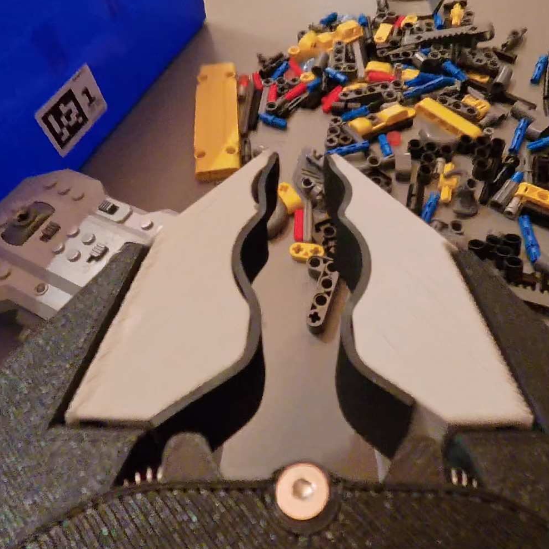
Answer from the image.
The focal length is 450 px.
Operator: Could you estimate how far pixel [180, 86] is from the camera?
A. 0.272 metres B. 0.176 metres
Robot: A. 0.272 metres
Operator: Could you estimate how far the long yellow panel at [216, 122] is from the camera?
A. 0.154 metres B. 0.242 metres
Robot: B. 0.242 metres
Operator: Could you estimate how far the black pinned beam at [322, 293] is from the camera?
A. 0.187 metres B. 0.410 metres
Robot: A. 0.187 metres
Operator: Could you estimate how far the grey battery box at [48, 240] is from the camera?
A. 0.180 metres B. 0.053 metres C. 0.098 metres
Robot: A. 0.180 metres
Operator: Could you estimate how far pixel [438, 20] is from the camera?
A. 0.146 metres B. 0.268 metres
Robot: B. 0.268 metres
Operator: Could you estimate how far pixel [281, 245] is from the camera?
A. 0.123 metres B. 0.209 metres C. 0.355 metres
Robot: B. 0.209 metres
